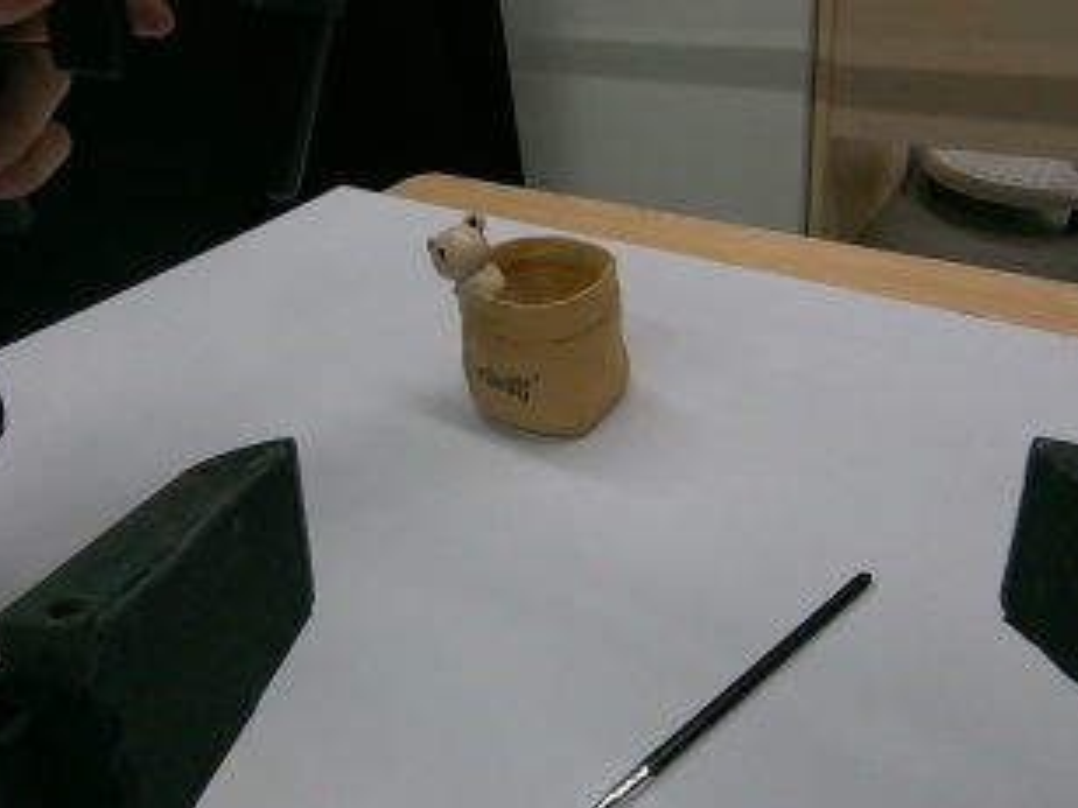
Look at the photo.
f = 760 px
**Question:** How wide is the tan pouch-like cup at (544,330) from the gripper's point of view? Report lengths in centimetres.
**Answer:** 7.8 centimetres

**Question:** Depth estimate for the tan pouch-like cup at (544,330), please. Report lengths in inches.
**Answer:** 13.4 inches

